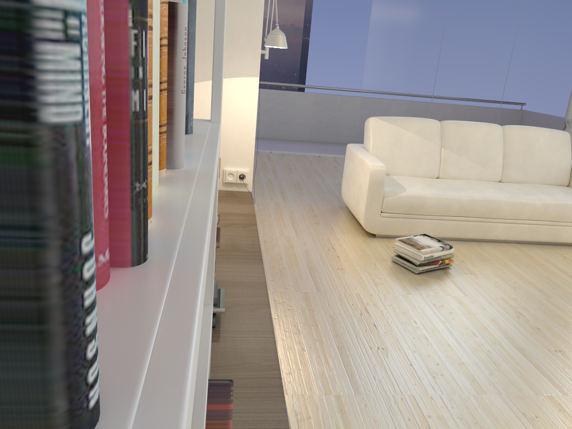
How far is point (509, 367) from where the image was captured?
2250 mm

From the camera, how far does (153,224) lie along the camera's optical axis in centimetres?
45

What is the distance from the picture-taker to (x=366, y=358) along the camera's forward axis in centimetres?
222

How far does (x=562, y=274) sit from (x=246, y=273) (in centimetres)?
226

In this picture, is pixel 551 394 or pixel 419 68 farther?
pixel 419 68

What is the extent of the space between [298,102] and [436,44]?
217 centimetres

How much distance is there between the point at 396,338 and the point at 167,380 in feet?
7.55

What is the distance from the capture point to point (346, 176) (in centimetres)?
430

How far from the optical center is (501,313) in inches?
108

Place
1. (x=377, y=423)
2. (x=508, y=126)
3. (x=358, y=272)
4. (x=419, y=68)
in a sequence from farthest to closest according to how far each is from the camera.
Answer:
(x=419, y=68), (x=508, y=126), (x=358, y=272), (x=377, y=423)

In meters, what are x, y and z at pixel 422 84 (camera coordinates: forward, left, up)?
(6.63, -1.83, 1.75)

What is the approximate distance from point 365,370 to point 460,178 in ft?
8.63

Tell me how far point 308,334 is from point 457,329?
31.2 inches

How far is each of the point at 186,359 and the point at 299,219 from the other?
382 centimetres

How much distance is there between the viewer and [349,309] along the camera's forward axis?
265cm

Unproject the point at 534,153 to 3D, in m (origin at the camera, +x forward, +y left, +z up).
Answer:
(4.33, -2.17, 0.53)

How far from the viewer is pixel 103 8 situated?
0.95ft

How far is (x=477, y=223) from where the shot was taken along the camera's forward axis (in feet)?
12.6

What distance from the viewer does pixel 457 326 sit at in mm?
2570

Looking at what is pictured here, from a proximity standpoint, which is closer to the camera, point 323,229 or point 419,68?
point 323,229

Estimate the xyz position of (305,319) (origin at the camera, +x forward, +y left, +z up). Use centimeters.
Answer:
(250, -10, -53)

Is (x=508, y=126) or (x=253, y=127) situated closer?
(x=253, y=127)

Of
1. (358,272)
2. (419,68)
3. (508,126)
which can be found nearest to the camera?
(358,272)
